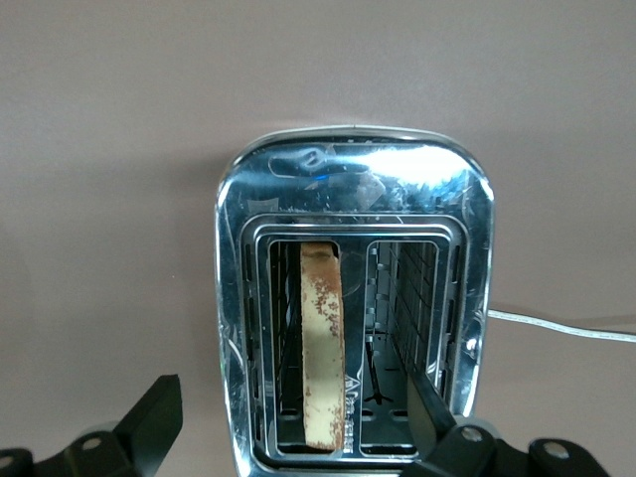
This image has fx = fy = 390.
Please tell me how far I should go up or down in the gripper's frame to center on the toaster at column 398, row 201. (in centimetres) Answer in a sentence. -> In tool coordinates, the vertical delta from the gripper's pointing axis to the toaster is 7.5cm up.
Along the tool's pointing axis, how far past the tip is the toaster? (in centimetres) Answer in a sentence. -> Only counting the approach direction, the toaster is forward of the fingertip plane by 3.9cm.
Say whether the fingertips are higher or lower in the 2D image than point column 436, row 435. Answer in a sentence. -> The fingertips are higher in the 2D image.
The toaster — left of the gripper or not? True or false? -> False
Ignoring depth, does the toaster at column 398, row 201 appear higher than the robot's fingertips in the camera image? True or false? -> True.
